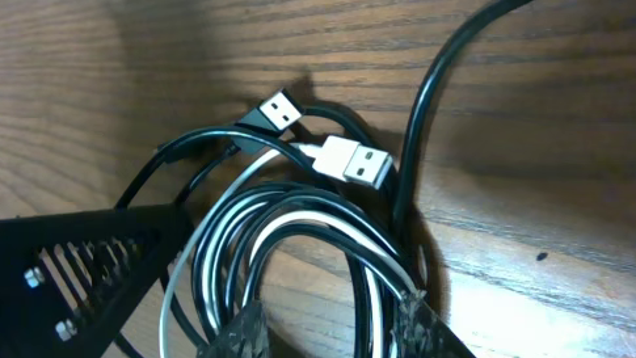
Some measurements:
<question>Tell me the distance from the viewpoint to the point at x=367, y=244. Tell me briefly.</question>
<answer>Depth: 0.13 m.</answer>
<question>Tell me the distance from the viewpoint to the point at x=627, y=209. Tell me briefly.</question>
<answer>Depth: 0.11 m.</answer>
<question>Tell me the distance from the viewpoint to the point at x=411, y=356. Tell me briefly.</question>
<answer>Depth: 0.09 m.</answer>
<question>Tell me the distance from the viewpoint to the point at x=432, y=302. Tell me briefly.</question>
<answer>Depth: 0.14 m.</answer>
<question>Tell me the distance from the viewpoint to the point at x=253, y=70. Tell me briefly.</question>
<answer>Depth: 0.18 m.</answer>
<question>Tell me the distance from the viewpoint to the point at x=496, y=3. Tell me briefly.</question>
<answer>Depth: 0.12 m.</answer>
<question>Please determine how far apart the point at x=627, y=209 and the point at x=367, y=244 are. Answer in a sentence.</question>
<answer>My estimate is 0.07 m.</answer>
